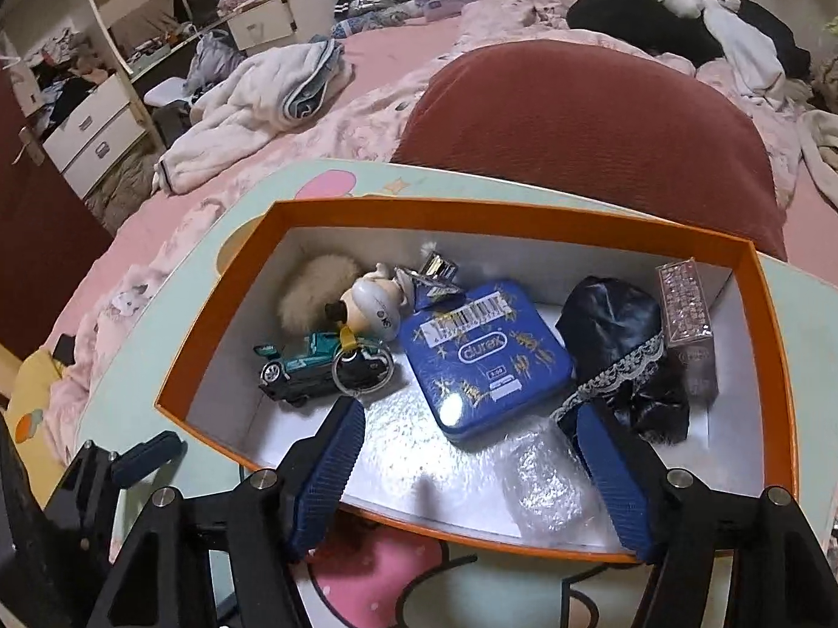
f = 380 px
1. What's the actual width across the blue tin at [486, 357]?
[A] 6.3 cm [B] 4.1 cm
A
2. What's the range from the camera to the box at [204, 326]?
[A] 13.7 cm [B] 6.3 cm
A
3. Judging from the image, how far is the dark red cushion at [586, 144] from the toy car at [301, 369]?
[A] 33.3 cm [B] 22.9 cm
B
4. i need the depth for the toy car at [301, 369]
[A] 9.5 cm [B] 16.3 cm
B
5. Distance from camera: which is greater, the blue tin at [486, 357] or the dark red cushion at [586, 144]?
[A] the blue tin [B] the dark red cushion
B
